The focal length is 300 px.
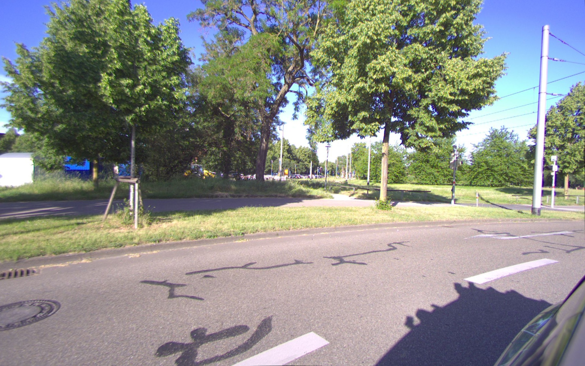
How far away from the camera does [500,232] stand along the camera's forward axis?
921cm

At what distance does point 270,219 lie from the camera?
31.9 feet

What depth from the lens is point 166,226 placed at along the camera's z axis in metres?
7.55

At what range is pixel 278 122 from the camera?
27835 mm

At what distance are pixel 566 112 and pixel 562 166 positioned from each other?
425 centimetres

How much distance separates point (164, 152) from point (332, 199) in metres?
12.3

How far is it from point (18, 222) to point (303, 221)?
725cm

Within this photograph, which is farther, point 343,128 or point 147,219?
point 343,128

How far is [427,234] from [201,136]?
21.8m

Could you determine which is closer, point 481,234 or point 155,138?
point 481,234

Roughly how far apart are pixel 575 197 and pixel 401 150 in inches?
1257

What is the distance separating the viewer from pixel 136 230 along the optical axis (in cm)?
686

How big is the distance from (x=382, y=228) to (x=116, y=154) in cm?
1236

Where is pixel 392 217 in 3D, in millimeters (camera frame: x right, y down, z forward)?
(3670, 1290, 10655)

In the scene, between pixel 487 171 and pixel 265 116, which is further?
pixel 487 171

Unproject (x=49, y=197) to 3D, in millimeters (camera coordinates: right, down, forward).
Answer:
(-9598, 687, 12146)

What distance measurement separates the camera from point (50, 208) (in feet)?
33.3

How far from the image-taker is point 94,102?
763cm

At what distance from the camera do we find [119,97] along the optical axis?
726 centimetres

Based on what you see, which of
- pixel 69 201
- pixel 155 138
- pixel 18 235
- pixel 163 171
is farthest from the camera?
pixel 155 138

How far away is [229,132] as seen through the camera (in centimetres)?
2863

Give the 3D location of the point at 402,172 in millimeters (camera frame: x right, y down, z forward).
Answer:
(21846, -1239, 58111)

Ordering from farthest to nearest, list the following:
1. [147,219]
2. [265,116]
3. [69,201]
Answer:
[265,116] > [69,201] > [147,219]
